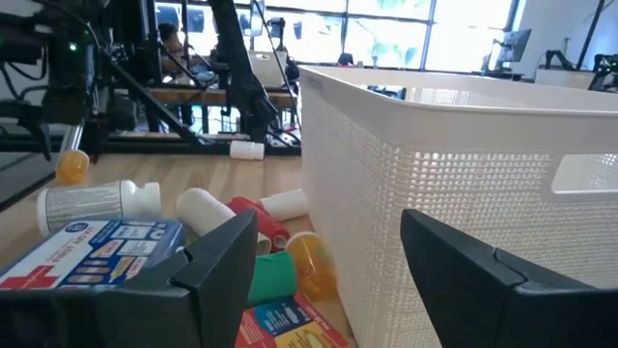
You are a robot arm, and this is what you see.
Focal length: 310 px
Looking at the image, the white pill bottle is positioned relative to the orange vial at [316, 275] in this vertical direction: up.
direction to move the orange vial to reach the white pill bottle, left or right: left
